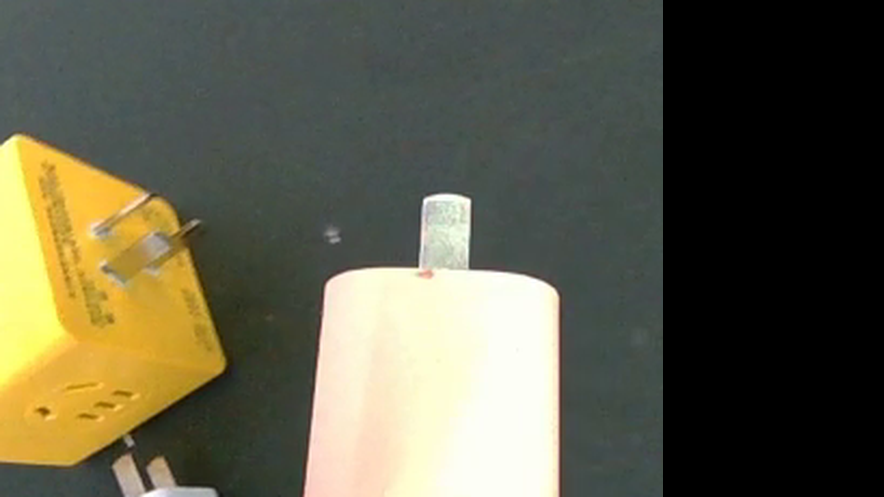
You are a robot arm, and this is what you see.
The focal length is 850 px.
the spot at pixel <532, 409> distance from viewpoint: 85 millimetres.
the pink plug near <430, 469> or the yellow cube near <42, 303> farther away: The yellow cube.
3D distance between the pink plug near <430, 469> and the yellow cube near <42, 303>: 135 millimetres.
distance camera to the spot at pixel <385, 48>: 239 millimetres.
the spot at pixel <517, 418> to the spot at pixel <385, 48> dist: 171 millimetres.
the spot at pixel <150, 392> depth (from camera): 226 millimetres.
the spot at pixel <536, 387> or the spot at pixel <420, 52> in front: The spot at pixel <536, 387>.
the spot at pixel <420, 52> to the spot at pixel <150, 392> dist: 116 millimetres.
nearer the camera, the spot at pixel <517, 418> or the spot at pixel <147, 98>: The spot at pixel <517, 418>.
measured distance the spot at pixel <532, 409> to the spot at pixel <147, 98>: 222 millimetres.
